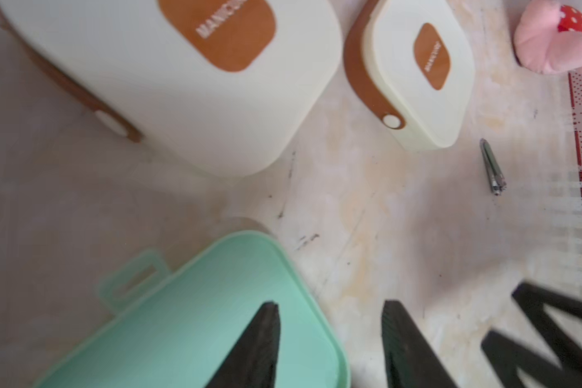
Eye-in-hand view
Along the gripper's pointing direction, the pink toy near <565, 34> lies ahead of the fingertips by 283 millimetres.
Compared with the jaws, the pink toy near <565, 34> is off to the right.
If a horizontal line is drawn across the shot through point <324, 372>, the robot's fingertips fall above it.
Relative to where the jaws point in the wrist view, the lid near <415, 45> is 66 millimetres up.
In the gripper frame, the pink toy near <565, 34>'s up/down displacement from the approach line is 61 millimetres up.
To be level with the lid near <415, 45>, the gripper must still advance 138 millimetres.
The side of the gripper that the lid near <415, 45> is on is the right.
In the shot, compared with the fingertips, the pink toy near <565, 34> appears higher.
